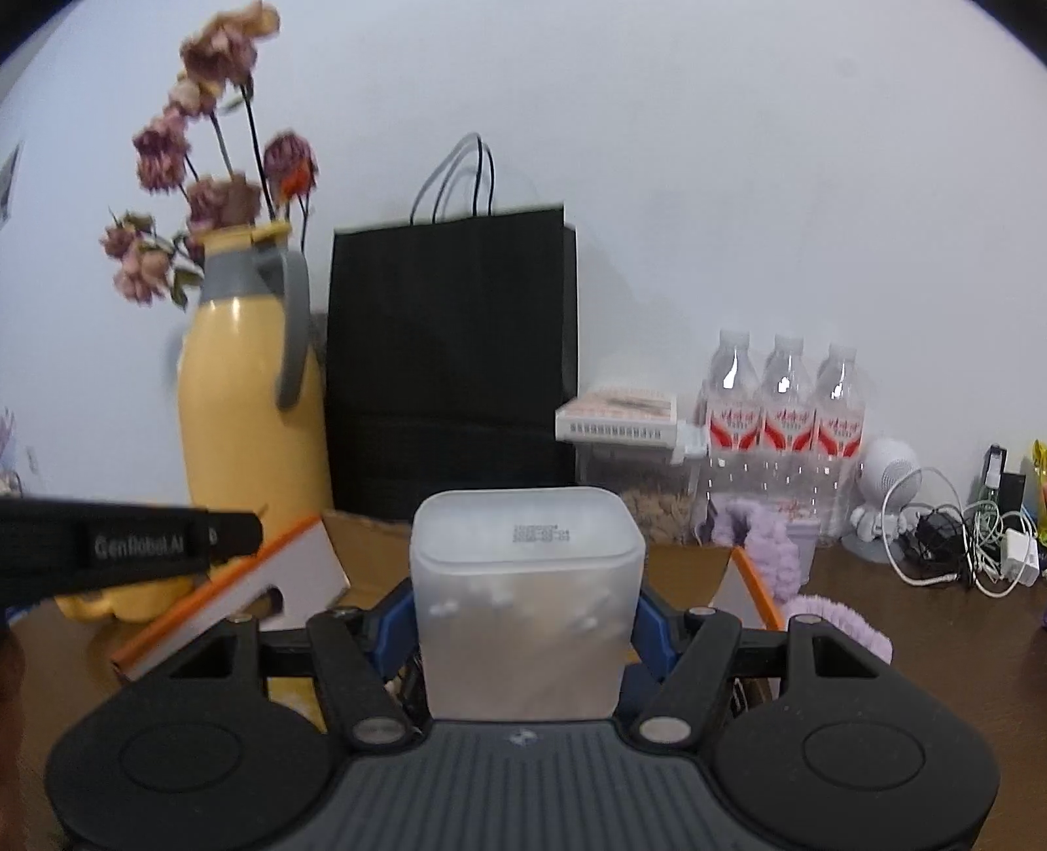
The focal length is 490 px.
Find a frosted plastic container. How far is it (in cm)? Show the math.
Position in the image: (525, 580)
Edges: (416, 608), (637, 601)
Apparent span = √((637 - 416)² + (608 - 601)²) = 221 px
Real span ≈ 5.4 cm
Distance from the camera = focal length × real span / apparent span = 490 × 5.4 / 221 = 12.0 cm
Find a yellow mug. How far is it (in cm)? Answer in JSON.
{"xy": [136, 604], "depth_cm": 30.1}
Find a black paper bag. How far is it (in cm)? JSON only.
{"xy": [452, 323], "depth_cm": 43.4}
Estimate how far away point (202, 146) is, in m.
0.529
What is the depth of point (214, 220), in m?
0.351
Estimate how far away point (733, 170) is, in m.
0.418
